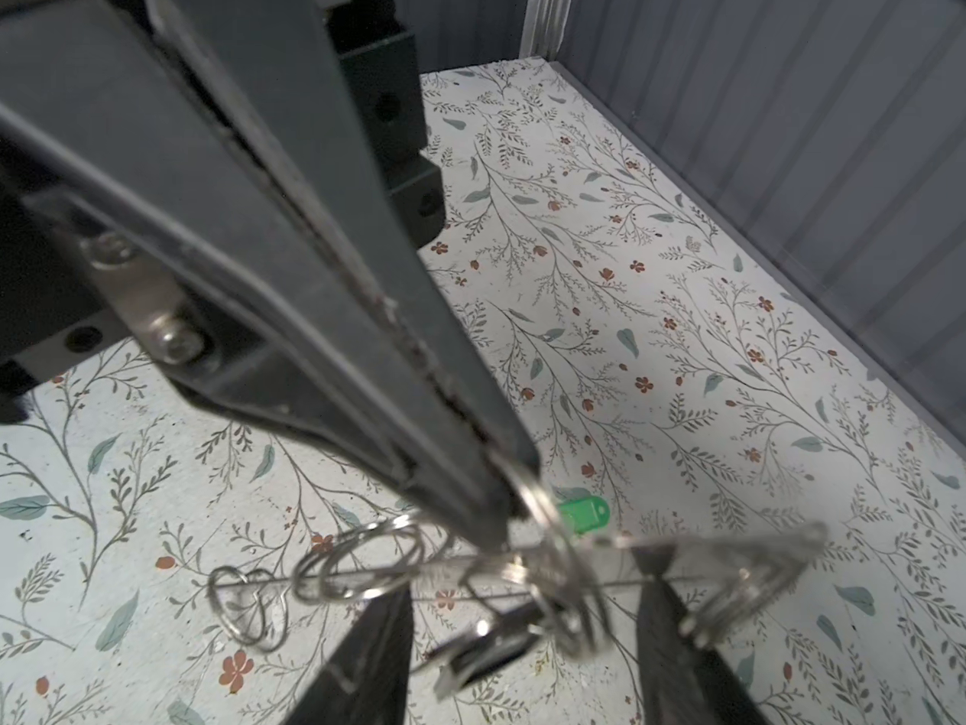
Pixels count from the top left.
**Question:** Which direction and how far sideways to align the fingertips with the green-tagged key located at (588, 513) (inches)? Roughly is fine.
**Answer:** Right: 2 in.

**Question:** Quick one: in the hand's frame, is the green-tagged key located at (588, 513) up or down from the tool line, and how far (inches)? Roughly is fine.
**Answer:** Down: 8 in.

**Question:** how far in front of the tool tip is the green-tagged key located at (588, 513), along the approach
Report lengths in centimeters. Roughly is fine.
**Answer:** 22 cm.

